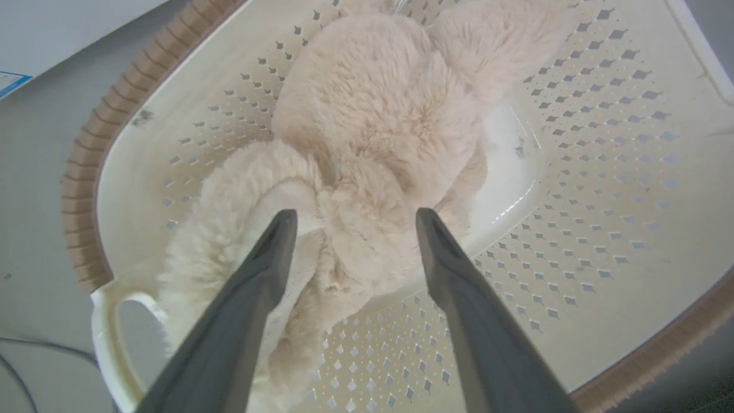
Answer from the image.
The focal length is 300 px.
Q1. Please report the distance between the lens and the point at (x=69, y=87). Measure in cm.
A1. roughly 27.1 centimetres

Q2. Nearer to camera: the basket near (x=587, y=171), or the point at (x=109, y=166)?
A2. the point at (x=109, y=166)

Q3. For this image, is the camera closer to the plush toy near (x=371, y=109) or not, when compared with the point at (x=33, y=21)?
A3. yes

Q4. So which is further, the point at (x=502, y=115) or the point at (x=578, y=335)?
A4. the point at (x=502, y=115)

Q5. Next, the distance between the basket near (x=587, y=171) and the plush toy near (x=371, y=109). Measure in cm.
A5. roughly 18.3 centimetres

Q6. How far is the point at (x=69, y=87) from the point at (x=578, y=335)? Measure in cm.
A6. roughly 45.9 centimetres

Q7. Quick sanity check: the point at (x=616, y=334) more than 30 centimetres out from the camera?
A7. no

Q8. Depth estimate for the point at (x=627, y=325), please. Measure in cm.
A8. roughly 15.0 centimetres

